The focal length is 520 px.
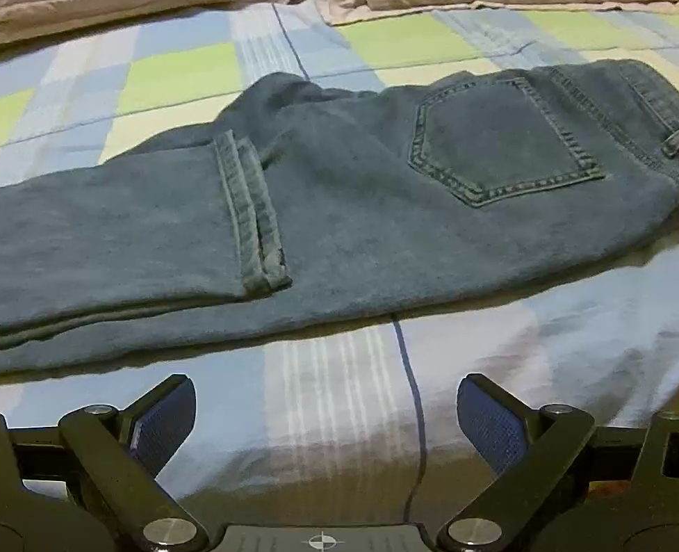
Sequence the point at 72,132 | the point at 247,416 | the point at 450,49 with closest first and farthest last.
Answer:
the point at 247,416 → the point at 72,132 → the point at 450,49

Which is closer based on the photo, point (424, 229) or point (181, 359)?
point (181, 359)

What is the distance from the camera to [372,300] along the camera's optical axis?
284 mm

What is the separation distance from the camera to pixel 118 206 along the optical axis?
0.355 metres

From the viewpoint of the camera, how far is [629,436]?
8.0 centimetres

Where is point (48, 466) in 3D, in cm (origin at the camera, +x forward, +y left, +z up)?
(7.9, 5.2, -3.5)

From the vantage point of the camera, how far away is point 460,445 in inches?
9.47

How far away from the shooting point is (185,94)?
54.3 centimetres

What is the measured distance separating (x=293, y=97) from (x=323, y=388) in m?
0.272

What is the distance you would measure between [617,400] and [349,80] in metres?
0.426

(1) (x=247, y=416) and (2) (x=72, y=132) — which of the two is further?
(2) (x=72, y=132)

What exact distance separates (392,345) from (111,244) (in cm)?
19.9

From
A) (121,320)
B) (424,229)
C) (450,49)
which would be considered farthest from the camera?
(450,49)

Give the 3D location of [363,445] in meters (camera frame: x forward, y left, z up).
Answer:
(0.235, -0.012, -0.080)

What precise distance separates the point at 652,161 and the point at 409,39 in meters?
0.397

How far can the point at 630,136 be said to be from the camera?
1.127 feet

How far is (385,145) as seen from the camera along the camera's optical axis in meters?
0.375

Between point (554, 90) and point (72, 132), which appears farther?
point (72, 132)

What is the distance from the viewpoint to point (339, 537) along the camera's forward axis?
58mm

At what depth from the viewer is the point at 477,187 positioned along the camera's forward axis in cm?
33.9

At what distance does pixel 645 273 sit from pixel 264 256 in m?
0.243

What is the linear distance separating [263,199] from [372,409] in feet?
0.560

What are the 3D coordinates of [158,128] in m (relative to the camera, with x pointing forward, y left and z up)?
(0.487, 0.182, 0.148)
